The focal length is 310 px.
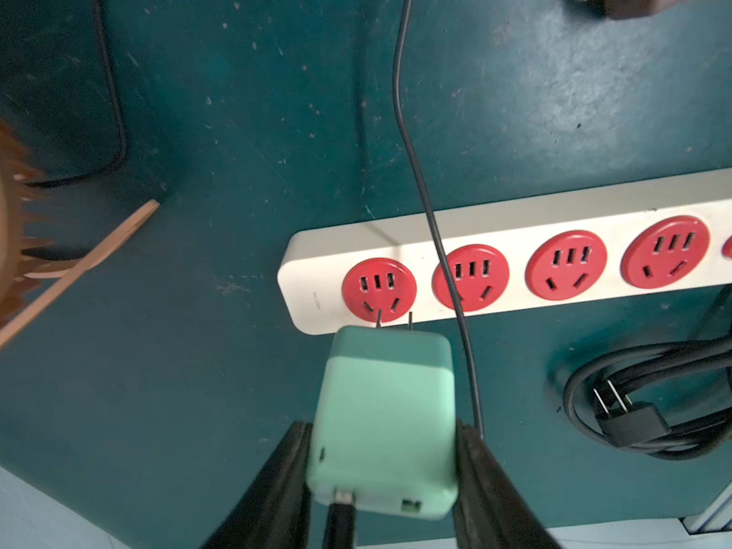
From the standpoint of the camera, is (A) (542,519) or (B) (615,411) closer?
(B) (615,411)

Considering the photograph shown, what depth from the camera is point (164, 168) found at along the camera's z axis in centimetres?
15.0

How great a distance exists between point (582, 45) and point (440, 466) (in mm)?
154

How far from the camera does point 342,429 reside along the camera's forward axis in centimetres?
8.3

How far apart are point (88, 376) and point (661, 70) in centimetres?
37.3

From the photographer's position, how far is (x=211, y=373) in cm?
23.0

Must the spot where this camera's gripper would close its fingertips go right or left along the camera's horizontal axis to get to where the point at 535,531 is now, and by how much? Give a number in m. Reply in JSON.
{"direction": "right", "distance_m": 0.026}

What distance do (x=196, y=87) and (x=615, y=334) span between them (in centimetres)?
27.6

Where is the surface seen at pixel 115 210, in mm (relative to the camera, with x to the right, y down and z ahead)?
(-126, -31, 162)

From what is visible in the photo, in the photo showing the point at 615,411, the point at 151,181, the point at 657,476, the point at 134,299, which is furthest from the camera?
the point at 657,476

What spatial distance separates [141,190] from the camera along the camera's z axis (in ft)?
0.512

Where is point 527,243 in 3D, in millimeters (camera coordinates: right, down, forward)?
(74, -13, 136)

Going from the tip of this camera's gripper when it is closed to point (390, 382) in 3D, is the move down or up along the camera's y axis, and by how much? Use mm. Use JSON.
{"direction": "up", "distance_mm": 19}

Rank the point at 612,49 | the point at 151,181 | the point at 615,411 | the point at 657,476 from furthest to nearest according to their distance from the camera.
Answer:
the point at 657,476, the point at 615,411, the point at 151,181, the point at 612,49

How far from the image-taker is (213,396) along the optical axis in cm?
24.5

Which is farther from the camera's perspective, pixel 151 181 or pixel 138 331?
pixel 138 331

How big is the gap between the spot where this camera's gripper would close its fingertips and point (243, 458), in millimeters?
255

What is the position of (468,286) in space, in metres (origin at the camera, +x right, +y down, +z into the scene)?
(0.050, 0.005, 0.147)

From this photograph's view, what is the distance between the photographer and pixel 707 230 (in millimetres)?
127

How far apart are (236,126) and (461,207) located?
0.112 metres

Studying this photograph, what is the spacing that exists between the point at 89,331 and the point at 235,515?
0.677ft

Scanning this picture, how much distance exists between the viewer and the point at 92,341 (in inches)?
8.44

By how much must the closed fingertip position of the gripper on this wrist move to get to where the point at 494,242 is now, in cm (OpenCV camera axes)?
(5.3, -6.2, 4.0)

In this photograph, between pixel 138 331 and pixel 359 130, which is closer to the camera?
pixel 359 130

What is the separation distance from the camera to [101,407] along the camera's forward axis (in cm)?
25.4

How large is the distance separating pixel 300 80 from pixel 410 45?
1.84 inches

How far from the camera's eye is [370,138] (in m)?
0.139
